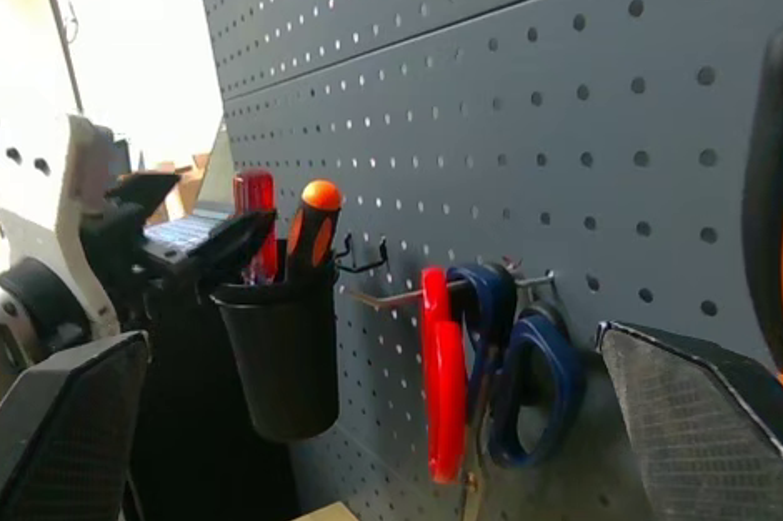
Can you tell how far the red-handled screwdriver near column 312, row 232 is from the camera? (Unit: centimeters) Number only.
36.8

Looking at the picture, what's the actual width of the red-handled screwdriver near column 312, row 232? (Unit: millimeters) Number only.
25

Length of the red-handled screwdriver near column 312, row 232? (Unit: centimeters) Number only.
5.6

